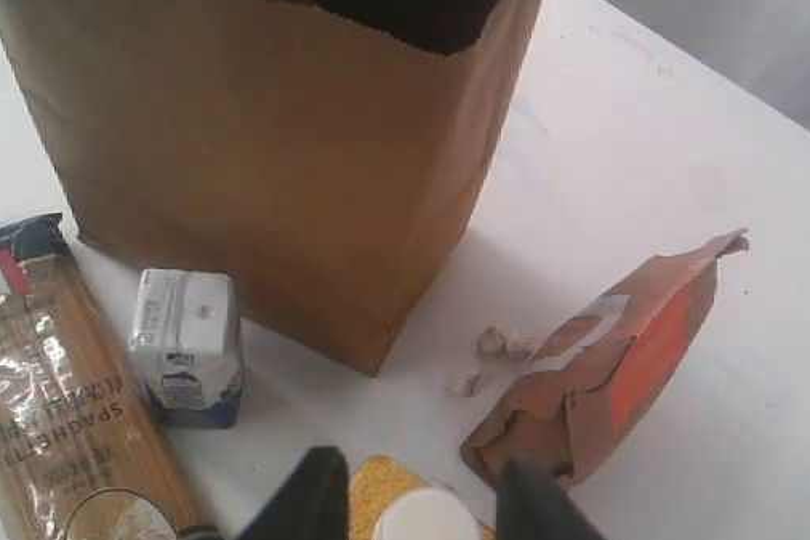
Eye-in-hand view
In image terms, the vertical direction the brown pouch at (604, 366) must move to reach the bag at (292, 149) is up.
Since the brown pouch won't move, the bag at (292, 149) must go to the right in the image to meet it.
